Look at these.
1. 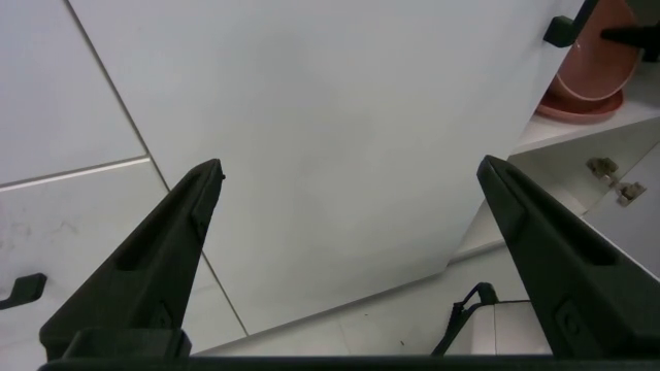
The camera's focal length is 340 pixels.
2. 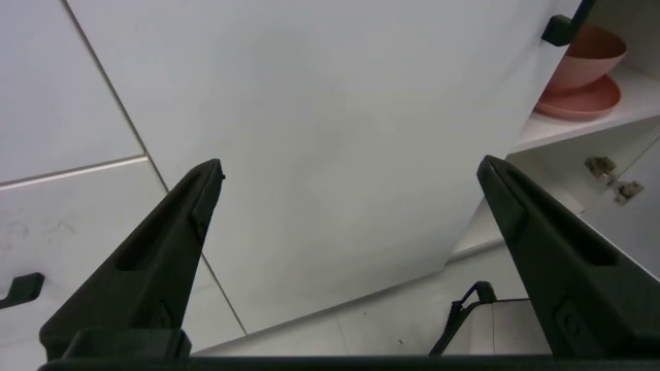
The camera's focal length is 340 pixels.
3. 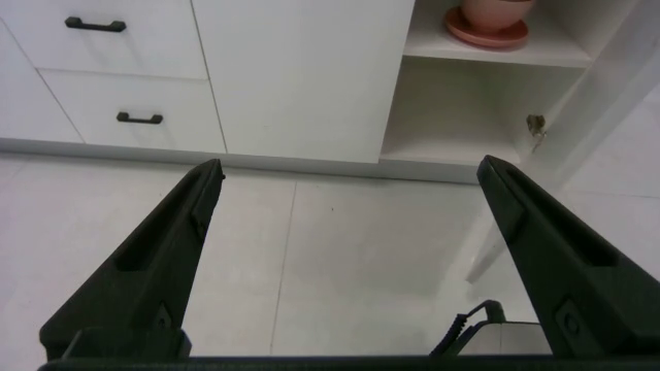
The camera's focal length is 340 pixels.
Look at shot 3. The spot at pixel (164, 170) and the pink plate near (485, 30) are 82.9 cm apart.
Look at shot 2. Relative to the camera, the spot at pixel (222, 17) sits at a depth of 17.0 cm.
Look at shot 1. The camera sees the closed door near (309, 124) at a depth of 24.2 cm.
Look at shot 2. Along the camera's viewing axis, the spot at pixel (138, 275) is 7.7 cm out.
